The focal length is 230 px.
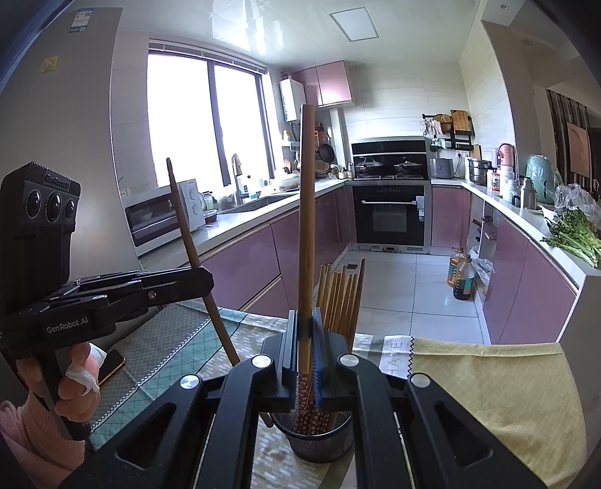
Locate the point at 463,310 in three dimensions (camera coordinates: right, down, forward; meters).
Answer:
(1.175, 0.366, 1.349)

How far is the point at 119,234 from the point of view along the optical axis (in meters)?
0.46

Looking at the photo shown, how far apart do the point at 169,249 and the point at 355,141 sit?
2.44 meters

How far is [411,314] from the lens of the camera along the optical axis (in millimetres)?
1461

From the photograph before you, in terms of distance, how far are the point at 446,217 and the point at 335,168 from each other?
4.625 ft

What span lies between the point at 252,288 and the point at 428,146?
2414 mm

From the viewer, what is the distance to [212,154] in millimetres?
1622

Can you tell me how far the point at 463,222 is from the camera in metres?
1.89

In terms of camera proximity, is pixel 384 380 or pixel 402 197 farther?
pixel 402 197

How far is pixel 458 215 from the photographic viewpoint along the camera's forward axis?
1.89m

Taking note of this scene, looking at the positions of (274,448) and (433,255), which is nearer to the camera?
(274,448)

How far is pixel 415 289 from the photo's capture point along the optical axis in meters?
1.72

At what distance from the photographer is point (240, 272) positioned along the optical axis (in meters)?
1.04

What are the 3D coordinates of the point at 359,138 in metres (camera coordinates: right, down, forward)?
(0.690, -1.453, 2.431)

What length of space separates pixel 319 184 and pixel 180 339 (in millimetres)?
2063

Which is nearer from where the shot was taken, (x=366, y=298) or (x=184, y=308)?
(x=184, y=308)

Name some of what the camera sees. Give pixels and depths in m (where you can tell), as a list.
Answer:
- lighter bamboo chopstick (306, 226)
- yellow cloth (488, 376)
- holder (319, 440): 0.154 m

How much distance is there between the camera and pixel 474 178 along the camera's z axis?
1501 mm
